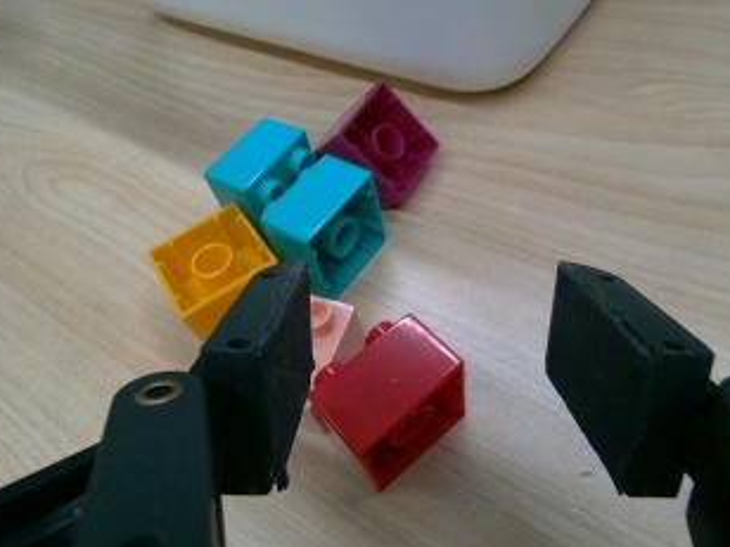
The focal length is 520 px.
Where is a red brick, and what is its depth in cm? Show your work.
Position in the image: (394, 394)
Opposite edges: (340, 440), (447, 346)
Span in the image = √((447 - 340)² + (440 - 346)²) = 142 px
Actual span ≈ 3.2 cm
Distance = focal length × actual span / span in the image = 520 × 3.2 / 142 = 11.7 cm
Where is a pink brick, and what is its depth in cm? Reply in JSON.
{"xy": [333, 332], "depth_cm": 13.9}
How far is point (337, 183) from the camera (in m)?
0.15
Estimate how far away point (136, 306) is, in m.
0.18
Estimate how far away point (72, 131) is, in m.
0.25
